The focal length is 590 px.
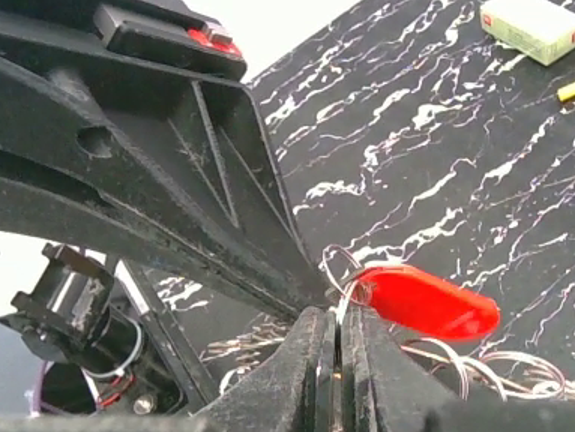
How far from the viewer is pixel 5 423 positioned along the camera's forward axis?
3.5 cm

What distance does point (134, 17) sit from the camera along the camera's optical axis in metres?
0.169

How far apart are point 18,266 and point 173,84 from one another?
14.27 inches

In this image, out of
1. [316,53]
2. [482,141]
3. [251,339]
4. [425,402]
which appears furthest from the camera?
[316,53]

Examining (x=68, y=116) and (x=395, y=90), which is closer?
(x=68, y=116)

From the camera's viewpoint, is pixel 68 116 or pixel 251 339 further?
pixel 251 339

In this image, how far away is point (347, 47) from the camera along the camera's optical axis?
793mm

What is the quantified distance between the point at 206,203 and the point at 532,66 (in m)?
0.585

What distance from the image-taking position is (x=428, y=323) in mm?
167

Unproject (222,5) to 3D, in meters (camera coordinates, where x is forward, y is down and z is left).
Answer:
(0.804, -0.277, 0.083)

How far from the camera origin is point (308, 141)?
0.707 meters

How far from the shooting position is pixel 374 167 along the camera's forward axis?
25.22 inches

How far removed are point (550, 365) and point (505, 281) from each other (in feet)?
0.284

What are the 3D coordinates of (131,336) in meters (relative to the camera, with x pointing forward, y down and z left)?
(0.574, 0.115, 0.147)

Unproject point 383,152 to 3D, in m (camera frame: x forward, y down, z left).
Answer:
(0.648, -0.070, -0.107)

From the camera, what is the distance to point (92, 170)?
153 mm

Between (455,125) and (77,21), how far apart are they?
0.527m

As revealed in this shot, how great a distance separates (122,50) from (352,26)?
0.702 m

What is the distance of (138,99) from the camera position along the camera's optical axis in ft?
0.572

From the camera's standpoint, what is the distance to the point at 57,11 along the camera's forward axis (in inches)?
6.33

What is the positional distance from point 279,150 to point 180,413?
32.1 cm

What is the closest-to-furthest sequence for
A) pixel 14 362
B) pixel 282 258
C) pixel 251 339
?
pixel 282 258 → pixel 251 339 → pixel 14 362

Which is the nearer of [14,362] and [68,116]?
[68,116]
